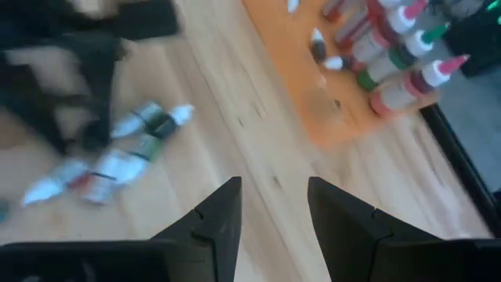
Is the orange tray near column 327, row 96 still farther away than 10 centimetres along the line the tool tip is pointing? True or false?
true

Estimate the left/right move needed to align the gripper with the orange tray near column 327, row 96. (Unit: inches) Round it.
For the orange tray near column 327, row 96: 3 inches to the right.

